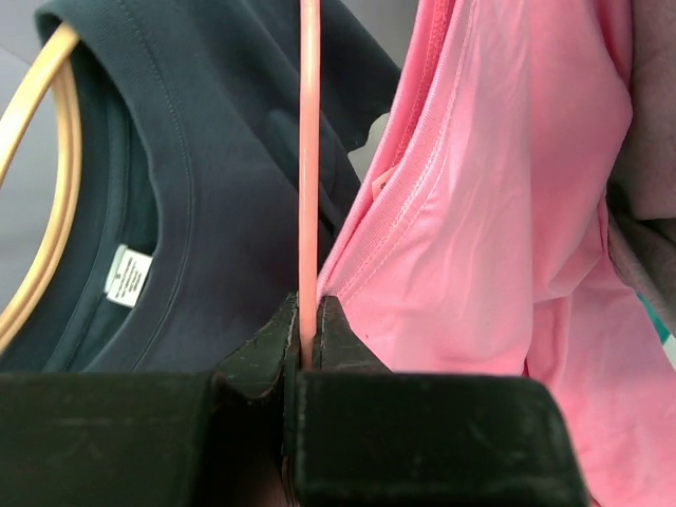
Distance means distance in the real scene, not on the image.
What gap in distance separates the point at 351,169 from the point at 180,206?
0.196 m

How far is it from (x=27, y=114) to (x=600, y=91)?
298mm

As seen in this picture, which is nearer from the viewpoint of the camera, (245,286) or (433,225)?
(433,225)

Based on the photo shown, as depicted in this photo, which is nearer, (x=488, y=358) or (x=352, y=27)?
(x=488, y=358)

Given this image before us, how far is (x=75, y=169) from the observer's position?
0.587 feet

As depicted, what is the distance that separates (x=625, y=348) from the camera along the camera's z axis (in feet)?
1.261

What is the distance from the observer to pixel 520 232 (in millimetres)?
252

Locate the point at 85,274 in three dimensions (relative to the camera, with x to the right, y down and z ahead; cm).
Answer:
(-11.6, 0.8, 19.4)

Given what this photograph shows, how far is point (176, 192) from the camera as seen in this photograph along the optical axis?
0.211 m

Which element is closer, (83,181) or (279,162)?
(83,181)

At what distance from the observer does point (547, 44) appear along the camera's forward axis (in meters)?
0.237

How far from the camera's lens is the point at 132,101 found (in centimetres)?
18.5

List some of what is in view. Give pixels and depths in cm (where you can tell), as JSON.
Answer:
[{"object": "wooden hanger", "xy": [67, 180]}, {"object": "navy shirt", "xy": [212, 158], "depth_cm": 23.1}]

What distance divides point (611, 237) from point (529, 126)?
0.132 meters

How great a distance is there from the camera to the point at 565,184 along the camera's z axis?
27.1cm

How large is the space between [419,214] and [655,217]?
0.644 feet

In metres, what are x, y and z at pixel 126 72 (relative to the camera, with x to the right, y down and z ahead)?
(-0.090, -0.082, 0.181)

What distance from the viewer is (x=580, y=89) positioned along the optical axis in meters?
0.249
